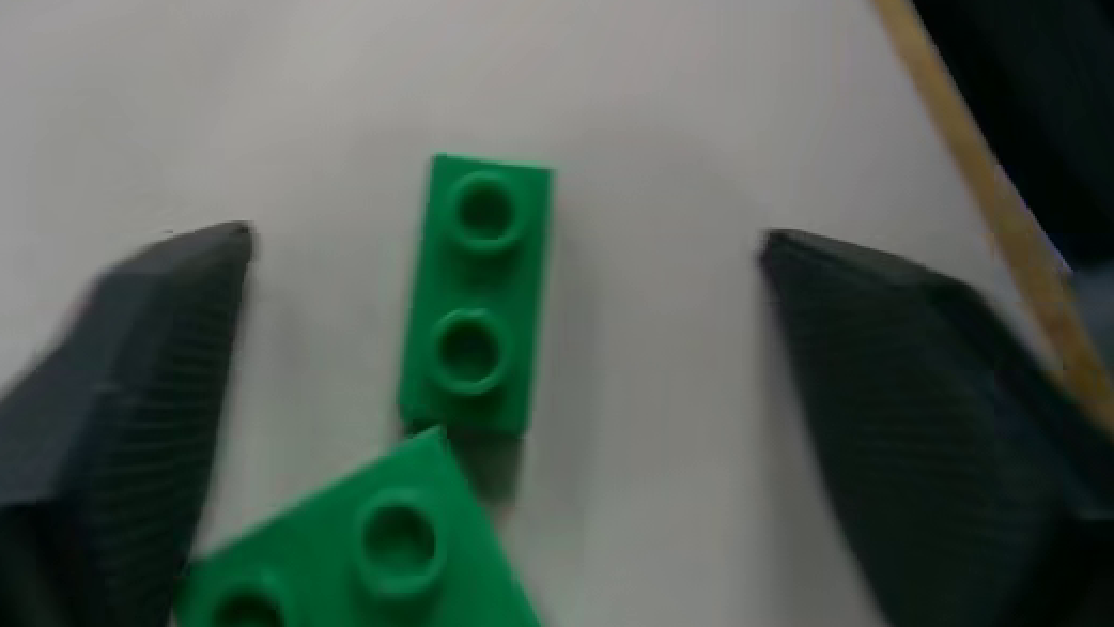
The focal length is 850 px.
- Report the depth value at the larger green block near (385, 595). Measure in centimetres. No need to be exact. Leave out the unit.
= 8
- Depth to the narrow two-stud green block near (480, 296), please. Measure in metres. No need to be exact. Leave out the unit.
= 0.10
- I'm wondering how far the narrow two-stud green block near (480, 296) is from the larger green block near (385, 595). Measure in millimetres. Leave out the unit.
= 34
